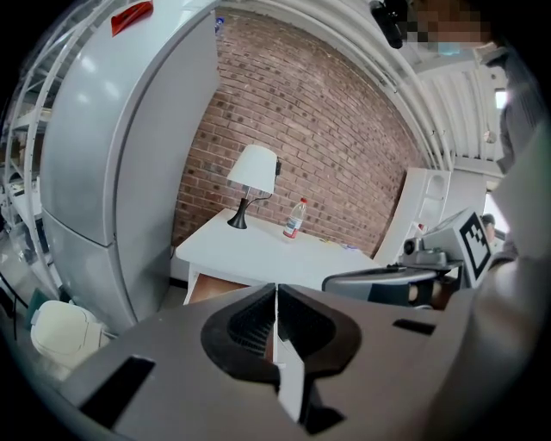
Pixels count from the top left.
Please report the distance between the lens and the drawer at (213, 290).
Approximately 44.6 cm.
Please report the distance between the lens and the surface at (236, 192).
Approximately 82.7 cm.
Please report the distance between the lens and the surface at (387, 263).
Approximately 116.4 cm.
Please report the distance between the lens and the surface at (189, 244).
Approximately 32.3 cm.
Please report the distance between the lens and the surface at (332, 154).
Approximately 90.7 cm.
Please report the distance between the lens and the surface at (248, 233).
Approximately 56.3 cm.
